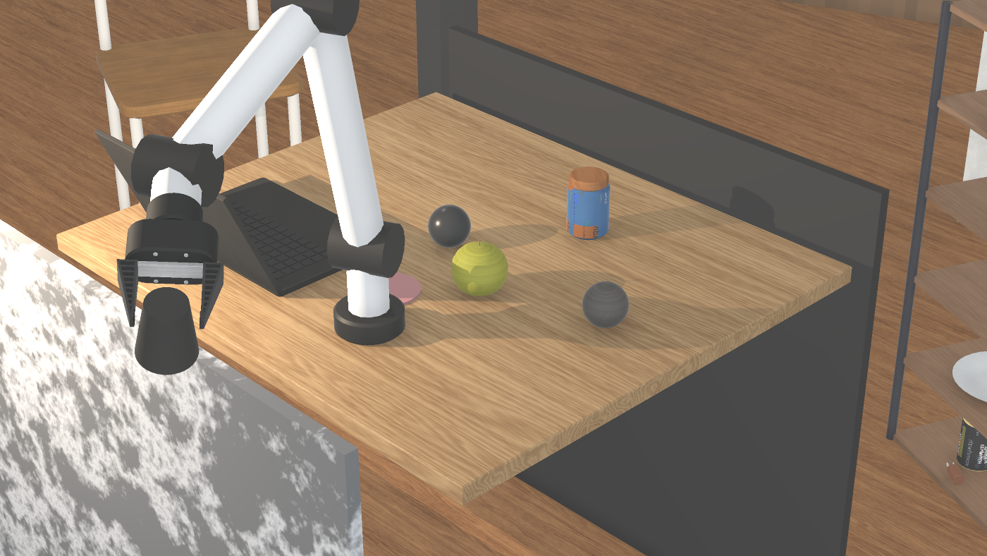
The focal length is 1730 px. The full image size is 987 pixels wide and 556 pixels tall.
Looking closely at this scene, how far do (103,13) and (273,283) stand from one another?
1.99 meters

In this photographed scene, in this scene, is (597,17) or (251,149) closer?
(251,149)

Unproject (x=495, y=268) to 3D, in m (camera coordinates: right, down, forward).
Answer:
(0.004, -0.014, 2.513)

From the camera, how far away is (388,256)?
238.2 cm

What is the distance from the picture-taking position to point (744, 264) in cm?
263.6

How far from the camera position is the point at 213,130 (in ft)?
6.79

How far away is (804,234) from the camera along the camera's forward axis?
2735mm

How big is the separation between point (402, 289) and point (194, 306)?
0.30 metres

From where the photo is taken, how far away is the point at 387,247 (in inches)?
93.45

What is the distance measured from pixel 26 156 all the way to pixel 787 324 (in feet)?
9.02

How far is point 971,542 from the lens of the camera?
10.962ft

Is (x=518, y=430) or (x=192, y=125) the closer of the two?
(x=192, y=125)

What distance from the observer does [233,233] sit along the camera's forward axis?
248.4 centimetres

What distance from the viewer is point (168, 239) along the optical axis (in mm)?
1966

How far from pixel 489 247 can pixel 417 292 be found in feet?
0.42

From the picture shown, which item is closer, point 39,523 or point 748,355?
point 39,523

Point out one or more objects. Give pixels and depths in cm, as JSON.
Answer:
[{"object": "ball", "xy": [605, 304], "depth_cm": 243.2}, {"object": "cup", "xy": [166, 333], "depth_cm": 188.1}]

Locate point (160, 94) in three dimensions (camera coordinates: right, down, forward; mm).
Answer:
(-787, -434, 4097)
